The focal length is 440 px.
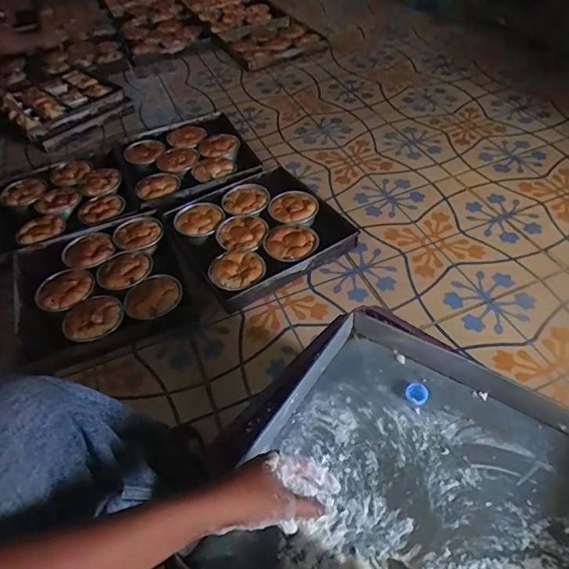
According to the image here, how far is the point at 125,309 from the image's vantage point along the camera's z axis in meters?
1.169

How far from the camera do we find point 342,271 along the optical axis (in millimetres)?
1264

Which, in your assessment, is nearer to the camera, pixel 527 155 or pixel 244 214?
pixel 244 214

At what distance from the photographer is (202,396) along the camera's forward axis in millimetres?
1077

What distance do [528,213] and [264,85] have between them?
4.021ft

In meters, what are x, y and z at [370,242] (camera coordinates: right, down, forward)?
(0.255, -0.125, 1.321)

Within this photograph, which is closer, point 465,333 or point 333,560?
point 333,560

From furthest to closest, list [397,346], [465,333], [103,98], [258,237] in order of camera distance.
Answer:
[103,98] > [258,237] > [465,333] > [397,346]

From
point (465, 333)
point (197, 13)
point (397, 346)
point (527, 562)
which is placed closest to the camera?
point (527, 562)

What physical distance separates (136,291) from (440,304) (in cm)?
80.9

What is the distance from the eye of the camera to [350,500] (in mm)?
609

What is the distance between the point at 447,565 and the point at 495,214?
1094mm

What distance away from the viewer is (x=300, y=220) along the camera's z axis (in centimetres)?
137.9

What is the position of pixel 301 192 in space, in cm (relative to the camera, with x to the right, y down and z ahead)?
(5.5, -29.8, 143.9)

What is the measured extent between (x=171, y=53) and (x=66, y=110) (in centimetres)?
73.8

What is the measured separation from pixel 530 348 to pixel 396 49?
184.2 centimetres

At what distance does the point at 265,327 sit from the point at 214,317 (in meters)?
0.144

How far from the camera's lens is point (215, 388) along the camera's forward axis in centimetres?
107.8

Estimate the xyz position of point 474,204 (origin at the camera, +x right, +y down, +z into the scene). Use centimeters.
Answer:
(60.2, -25.2, 140.7)

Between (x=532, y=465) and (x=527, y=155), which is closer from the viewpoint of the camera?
(x=532, y=465)

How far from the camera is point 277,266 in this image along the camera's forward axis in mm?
1238

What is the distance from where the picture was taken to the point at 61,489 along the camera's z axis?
456mm

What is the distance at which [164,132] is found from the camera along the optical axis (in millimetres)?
1799
